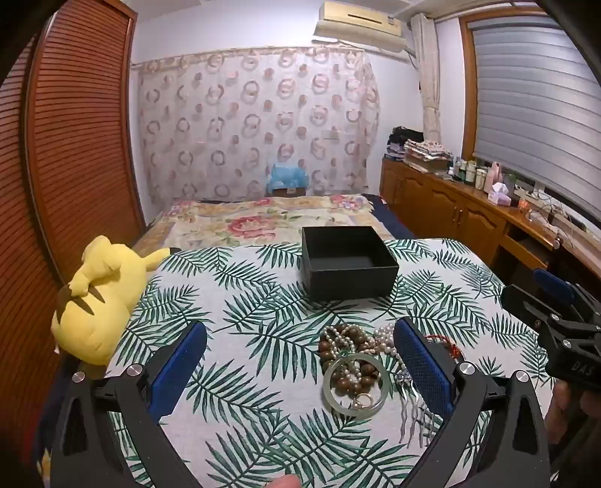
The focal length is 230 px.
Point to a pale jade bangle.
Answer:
(329, 398)

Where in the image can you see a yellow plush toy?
[101,297]

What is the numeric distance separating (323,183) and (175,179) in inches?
57.80

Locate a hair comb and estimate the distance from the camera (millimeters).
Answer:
[413,417], 177 millimeters

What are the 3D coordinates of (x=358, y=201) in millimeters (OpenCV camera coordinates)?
(398, -370, 1521)

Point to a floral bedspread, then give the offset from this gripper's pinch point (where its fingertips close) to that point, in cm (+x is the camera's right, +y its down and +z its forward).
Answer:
(263,218), offset (-21.0, -24.8, 116.1)

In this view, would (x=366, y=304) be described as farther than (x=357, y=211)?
No

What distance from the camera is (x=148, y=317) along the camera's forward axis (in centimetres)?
28.5

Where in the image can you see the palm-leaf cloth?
(263, 357)

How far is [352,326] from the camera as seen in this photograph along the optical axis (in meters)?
0.27

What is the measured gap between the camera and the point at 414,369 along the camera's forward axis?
0.08 meters

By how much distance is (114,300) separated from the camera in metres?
0.47

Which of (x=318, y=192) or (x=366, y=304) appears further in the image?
(x=318, y=192)

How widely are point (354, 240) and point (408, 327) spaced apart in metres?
0.33

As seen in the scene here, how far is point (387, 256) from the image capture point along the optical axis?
0.34 metres

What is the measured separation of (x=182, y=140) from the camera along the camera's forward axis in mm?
1753

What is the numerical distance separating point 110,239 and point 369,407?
119.7 centimetres

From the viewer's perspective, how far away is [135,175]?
1.80m

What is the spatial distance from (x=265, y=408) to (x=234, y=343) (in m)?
0.09

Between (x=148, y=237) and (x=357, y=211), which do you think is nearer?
(x=148, y=237)

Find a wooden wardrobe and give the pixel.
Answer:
(75, 150)

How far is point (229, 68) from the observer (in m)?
1.49

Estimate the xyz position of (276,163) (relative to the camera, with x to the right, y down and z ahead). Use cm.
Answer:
(-22.6, -87.7, 206.7)
